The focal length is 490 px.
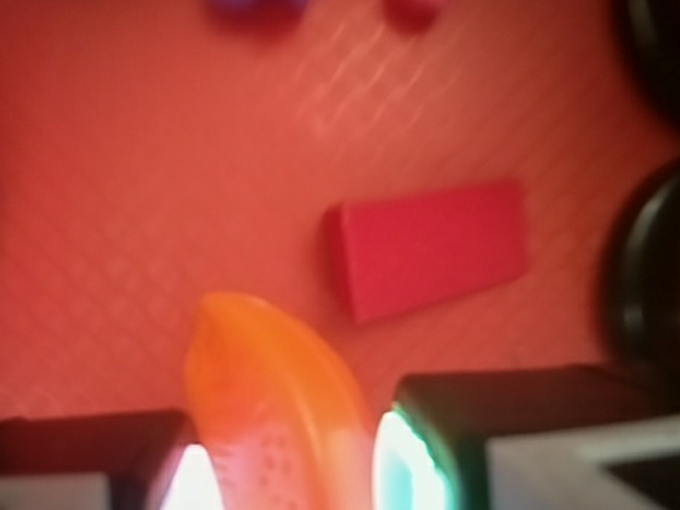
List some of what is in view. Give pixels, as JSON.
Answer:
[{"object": "orange crescent", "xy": [277, 456]}]

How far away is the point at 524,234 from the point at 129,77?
124 mm

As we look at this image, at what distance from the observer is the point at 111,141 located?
0.14 m

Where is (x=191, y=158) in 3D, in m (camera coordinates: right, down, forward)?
(-0.043, -0.028, 0.140)

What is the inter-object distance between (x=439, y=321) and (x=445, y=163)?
48 millimetres

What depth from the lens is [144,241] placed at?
13.9cm

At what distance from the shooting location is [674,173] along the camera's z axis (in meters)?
0.15

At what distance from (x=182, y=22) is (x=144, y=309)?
0.277 ft

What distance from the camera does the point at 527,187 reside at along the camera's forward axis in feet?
0.50

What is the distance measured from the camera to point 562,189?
0.16m

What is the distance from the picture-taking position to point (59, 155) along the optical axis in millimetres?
134

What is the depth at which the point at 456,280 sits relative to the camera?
0.14 m

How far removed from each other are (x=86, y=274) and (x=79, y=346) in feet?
0.07

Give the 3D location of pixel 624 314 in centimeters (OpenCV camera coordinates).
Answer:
(8.8, 1.8, 15.3)

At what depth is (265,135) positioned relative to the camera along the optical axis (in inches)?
5.60
